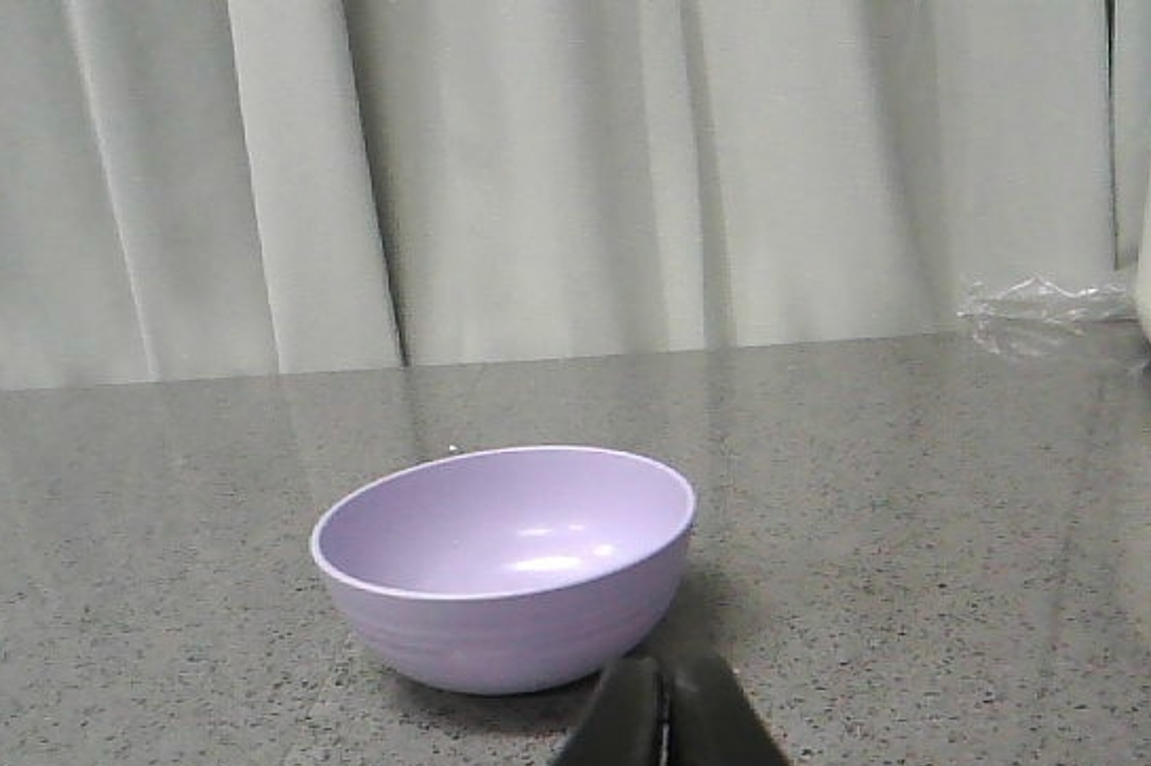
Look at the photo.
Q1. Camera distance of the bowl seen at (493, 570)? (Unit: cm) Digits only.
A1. 41.9

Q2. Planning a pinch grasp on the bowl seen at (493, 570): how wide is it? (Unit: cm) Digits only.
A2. 11.4

